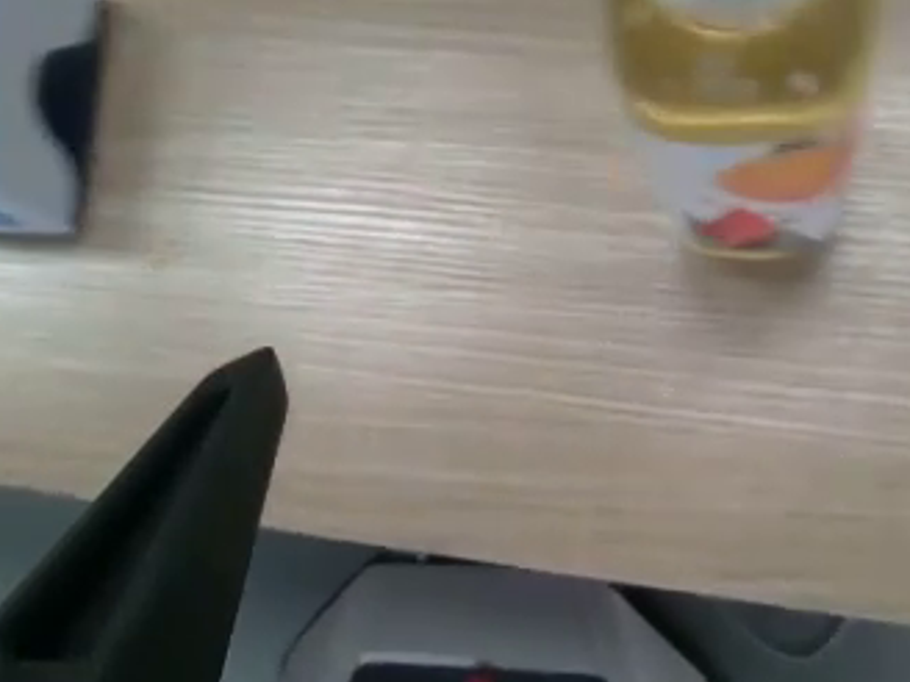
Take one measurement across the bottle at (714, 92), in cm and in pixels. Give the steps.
Physical size: about 5.3 cm
Edges: (622, 92), (864, 92)
Size in pixels = 864 - 622 = 242 px
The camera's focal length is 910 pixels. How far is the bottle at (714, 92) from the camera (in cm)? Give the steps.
Distance = focal length * physical size / size in pixels = 910 * 5.3 / 242 = 19.9 cm
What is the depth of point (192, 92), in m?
0.398
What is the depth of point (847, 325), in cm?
32.6
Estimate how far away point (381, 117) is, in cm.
37.6
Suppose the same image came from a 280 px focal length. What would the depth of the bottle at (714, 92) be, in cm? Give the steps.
Distance = focal length * physical size / size in pixels = 280 * 5.3 / 242 = 6.1 cm
